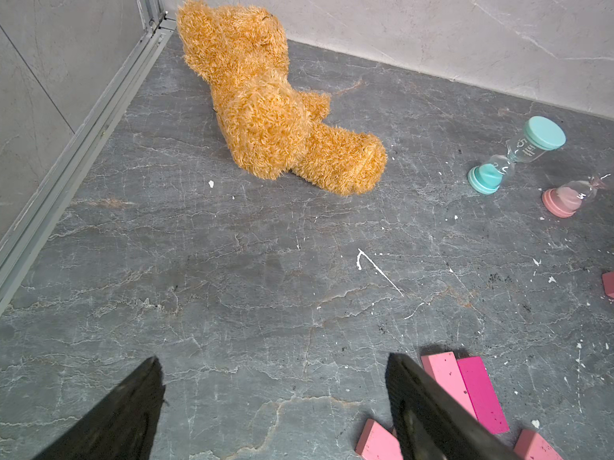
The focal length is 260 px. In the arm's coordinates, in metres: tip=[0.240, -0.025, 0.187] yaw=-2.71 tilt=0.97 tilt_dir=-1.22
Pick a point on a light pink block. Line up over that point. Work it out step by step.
Light pink block: at (379, 449)
Going straight down, the gripper lands at: (256, 378)
Error right in the picture ~ 0.106 m
Error up in the picture ~ -0.051 m
Picture right, in the arm's axes = (cos(yaw), sin(yaw)) = (cos(-2.71), sin(-2.71)) = (-0.908, -0.418)
Picture up, in the arm's axes = (-sin(yaw), cos(yaw)) = (0.418, -0.908)
Move = error right * picture right + error up * picture up = 0.106 * (-0.908, -0.418) + (-0.051) * (0.418, -0.908) = (-0.118, 0.002) m
Target = tip + move = (0.240, -0.025) + (-0.118, 0.002) = (0.122, -0.023) m
Length of the move = sqrt((-0.118)**2 + 0.002**2) = 0.118 m
Lined up already (within 0.02 m)? 0.118 >= 0.02, so no
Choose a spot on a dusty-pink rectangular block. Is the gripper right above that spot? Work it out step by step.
Dusty-pink rectangular block: at (439, 364)
Going straight down, the gripper lands at: (256, 378)
Error right in the picture ~ 0.180 m
Error up in the picture ~ 0.010 m
Picture right, in the arm's axes = (cos(yaw), sin(yaw)) = (cos(-2.71), sin(-2.71)) = (-0.908, -0.418)
Picture up, in the arm's axes = (-sin(yaw), cos(yaw)) = (0.418, -0.908)
Move = error right * picture right + error up * picture up = 0.180 * (-0.908, -0.418) + 0.010 * (0.418, -0.908) = (-0.159, -0.084) m
Target = tip + move = (0.240, -0.025) + (-0.159, -0.084) = (0.081, -0.109) m
Length of the move = sqrt((-0.159)**2 + (-0.084)**2) = 0.180 m
Lined up (within 0.02 m)? 0.180 >= 0.02, so no
